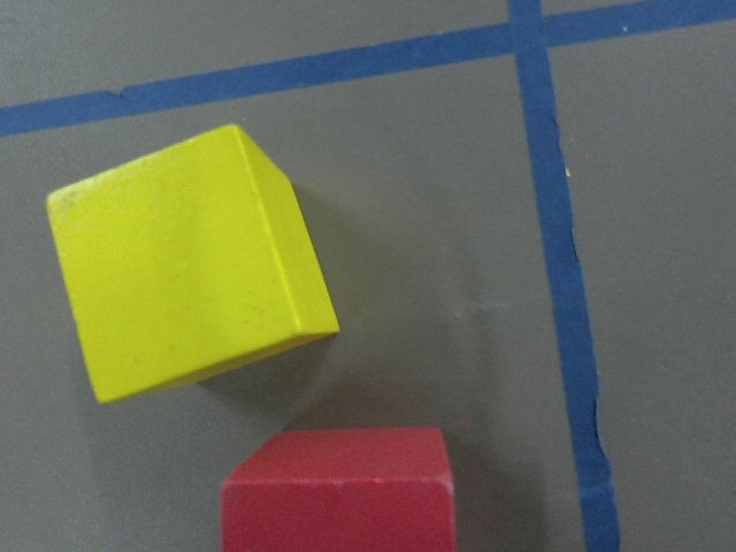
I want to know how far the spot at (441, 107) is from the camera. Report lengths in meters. 0.167 m.
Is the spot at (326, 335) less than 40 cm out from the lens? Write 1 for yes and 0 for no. 1
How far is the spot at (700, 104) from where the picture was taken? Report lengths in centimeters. 15.9 cm.
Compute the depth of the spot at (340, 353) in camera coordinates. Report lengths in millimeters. 165 mm.
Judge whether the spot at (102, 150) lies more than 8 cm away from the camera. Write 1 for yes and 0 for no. 1
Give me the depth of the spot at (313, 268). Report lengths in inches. 6.1 in.
